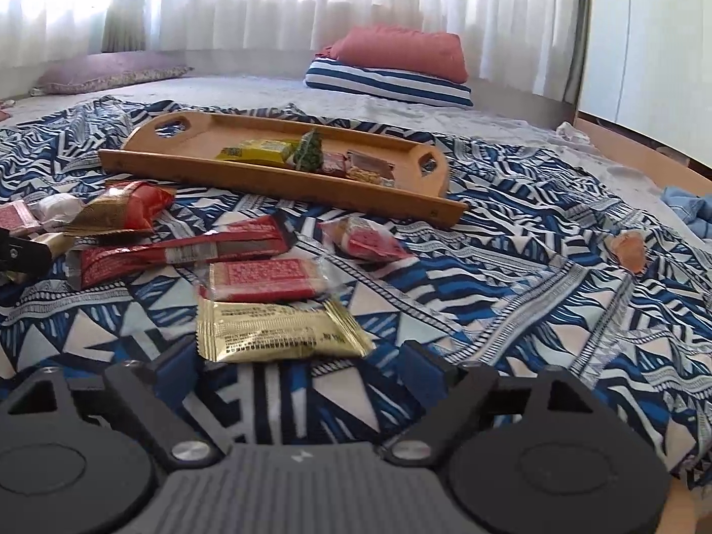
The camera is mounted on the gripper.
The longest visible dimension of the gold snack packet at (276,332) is 0.078 m.
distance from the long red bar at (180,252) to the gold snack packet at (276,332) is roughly 0.097 m
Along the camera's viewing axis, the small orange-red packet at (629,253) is 0.289 m out.
